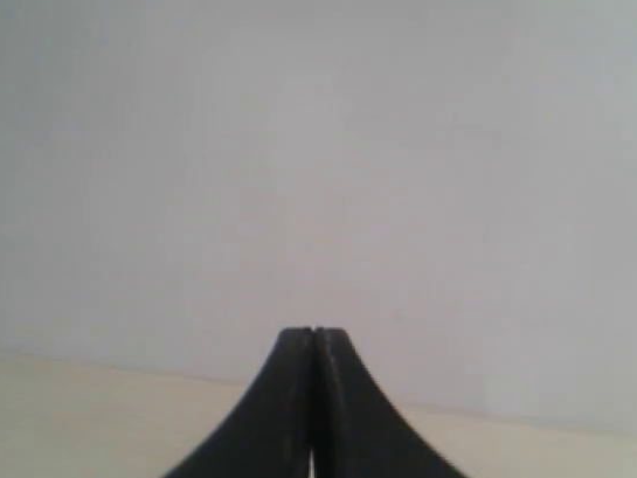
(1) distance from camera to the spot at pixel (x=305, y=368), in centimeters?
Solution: Approximately 9.8 cm
